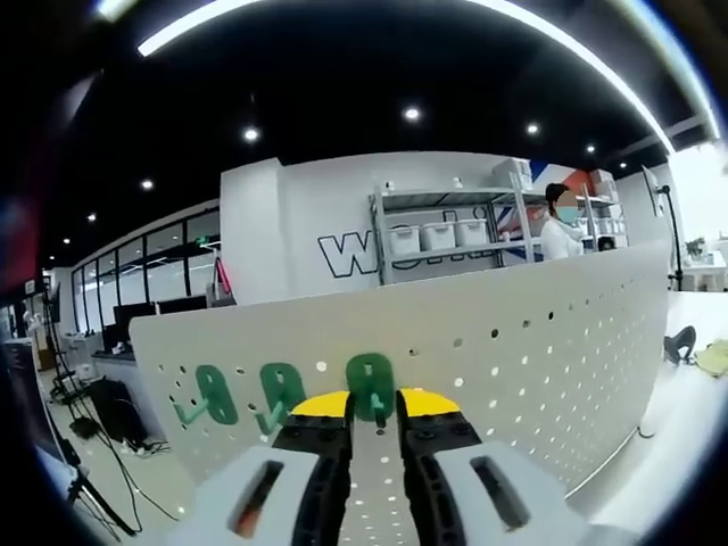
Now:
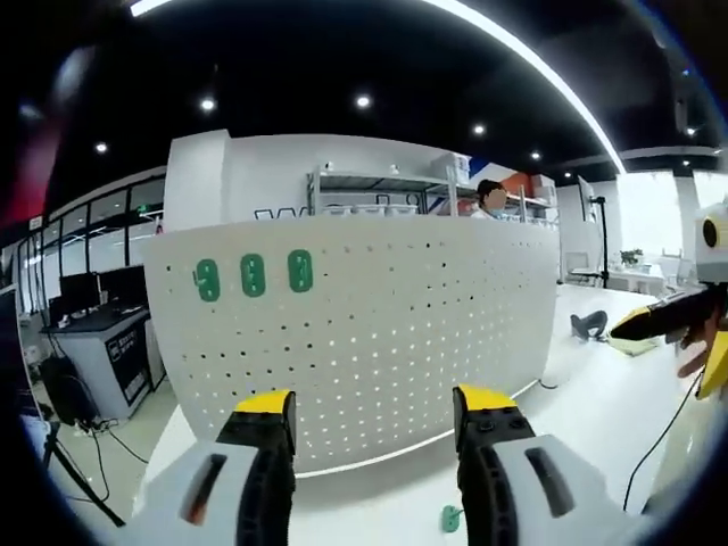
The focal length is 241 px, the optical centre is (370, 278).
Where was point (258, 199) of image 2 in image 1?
[320, 225]
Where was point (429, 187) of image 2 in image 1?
[495, 197]
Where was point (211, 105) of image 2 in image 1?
[254, 135]
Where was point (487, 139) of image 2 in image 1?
[542, 138]
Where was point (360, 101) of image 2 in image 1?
[408, 114]
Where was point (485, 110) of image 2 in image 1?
[533, 107]
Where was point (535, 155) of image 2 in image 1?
[590, 148]
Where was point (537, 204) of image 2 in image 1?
[601, 202]
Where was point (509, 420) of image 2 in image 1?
on the gripper
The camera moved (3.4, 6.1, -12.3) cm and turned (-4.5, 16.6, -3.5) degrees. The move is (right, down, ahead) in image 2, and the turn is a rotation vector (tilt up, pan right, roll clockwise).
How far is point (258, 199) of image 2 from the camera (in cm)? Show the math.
Same point in image 1: (320, 225)
Lens distortion: too large to triangulate
Estimated depth ~ 235.9 cm
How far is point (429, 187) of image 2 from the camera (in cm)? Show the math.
Same point in image 1: (495, 197)
Lens distortion: too large to triangulate
Estimated depth ~ 272.1 cm
